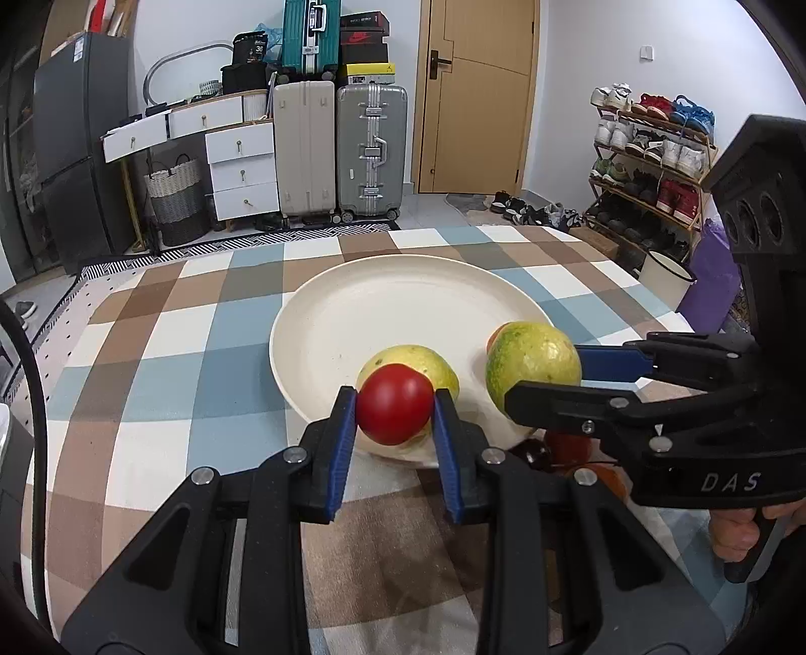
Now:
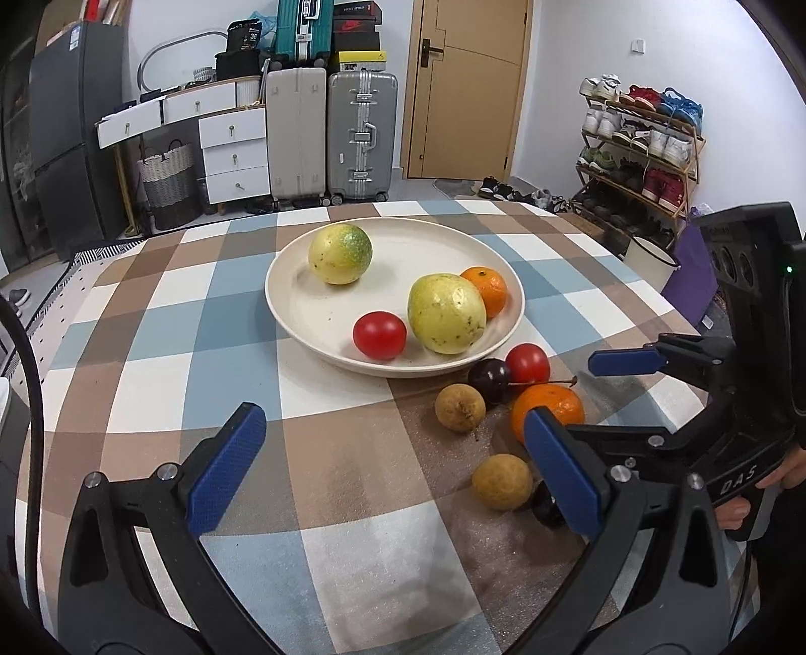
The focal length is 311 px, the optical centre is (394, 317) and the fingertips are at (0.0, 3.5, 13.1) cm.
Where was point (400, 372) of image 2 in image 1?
[411, 460]
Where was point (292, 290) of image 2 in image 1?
[302, 346]
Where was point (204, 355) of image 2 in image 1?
[204, 424]
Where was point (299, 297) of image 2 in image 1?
[310, 354]
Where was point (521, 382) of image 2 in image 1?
[562, 463]
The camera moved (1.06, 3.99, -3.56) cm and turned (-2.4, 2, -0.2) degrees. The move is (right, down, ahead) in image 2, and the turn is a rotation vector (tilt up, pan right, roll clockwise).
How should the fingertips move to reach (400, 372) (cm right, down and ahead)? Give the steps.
Match in image 1: (411, 460)
Lens distortion: too large to triangulate
Depth by eye ≈ 19.5 cm
Right of the camera = (x − centre x) × depth / focal length = (400 − 394) × 19.5 / 311 = 0.4 cm
Down from the camera = (y − centre y) × depth / focal length = (372 − 317) × 19.5 / 311 = 3.4 cm
Offset = (right, down, depth) − fingertips = (0.4, 3.4, 19.5) − (0.0, 3.5, 13.1) = (0.4, -0.1, 6.4) cm
Would the fingertips close on that exact spot? no
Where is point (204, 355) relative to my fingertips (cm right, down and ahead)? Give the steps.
Match in image 1: (204, 424)
Lens distortion: too large to triangulate
Depth by eye ≈ 22.7 cm
Right of the camera ≈ -16.2 cm
Down from the camera ≈ 3.3 cm
Offset = (right, down, depth) − fingertips = (-16.2, 3.3, 22.7) − (0.0, 3.5, 13.1) = (-16.2, -0.2, 9.6) cm
Would the fingertips close on that exact spot? no
